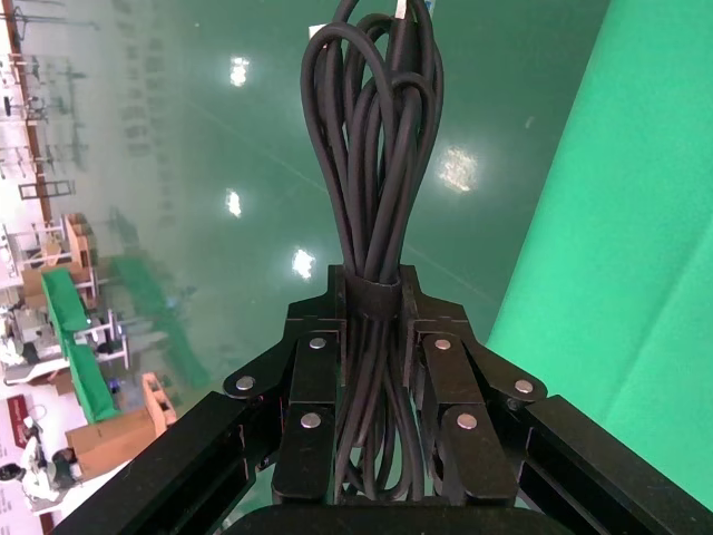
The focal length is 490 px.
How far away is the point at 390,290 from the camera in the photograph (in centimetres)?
15.0

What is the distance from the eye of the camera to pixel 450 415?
0.317 feet

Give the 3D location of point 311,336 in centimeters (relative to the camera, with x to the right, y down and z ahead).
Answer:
(-1.2, 1.8, 12.6)

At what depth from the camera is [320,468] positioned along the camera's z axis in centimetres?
8.2

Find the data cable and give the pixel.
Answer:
[373,145]

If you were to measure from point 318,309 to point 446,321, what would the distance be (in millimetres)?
37

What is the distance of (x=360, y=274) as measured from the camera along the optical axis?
0.15m

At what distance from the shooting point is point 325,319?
0.448 ft

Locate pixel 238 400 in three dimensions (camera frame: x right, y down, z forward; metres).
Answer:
(-0.025, 0.028, 0.102)

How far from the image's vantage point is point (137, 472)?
0.08 metres

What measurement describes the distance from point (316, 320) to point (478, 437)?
60 mm

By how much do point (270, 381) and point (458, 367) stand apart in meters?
0.04

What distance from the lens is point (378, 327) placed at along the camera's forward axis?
6.03 inches

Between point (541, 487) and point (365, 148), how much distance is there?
0.314 ft

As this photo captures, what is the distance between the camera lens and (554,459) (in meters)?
0.10
